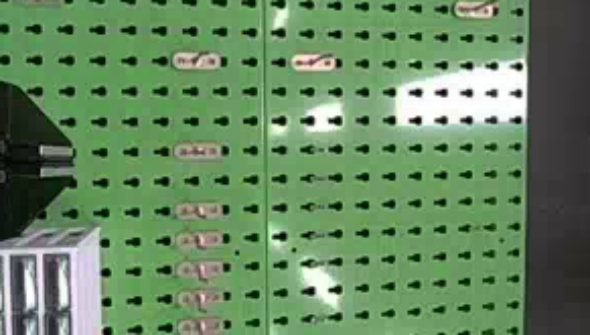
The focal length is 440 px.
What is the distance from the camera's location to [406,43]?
795 millimetres

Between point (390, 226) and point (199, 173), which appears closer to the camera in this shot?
point (199, 173)

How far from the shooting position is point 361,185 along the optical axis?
31.10 inches

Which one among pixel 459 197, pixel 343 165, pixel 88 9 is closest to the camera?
pixel 88 9

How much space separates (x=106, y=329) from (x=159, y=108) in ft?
1.257

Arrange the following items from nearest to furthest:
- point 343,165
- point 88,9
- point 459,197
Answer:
point 88,9, point 343,165, point 459,197

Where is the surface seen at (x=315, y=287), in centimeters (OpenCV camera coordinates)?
(3.3, 21.0, 78.0)

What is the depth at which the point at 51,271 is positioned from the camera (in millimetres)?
543

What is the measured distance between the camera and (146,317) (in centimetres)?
71.4

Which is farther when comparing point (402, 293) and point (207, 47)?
point (402, 293)

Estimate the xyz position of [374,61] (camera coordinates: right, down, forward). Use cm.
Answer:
(13.6, -18.5, 78.2)

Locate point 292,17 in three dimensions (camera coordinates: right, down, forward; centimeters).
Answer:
(-0.5, -25.6, 74.4)

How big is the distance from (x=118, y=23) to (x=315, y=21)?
32.8cm

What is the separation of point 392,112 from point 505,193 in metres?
0.269

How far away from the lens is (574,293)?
990 mm

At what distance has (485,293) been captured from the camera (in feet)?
2.822

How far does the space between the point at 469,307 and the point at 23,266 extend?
761mm

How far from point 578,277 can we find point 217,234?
77.5 centimetres

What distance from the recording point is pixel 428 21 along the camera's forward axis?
80.2cm

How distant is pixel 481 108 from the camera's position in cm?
83.6

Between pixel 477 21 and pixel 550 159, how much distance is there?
337 mm

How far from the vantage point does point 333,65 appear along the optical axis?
0.760 meters

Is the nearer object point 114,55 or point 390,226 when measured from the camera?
point 114,55
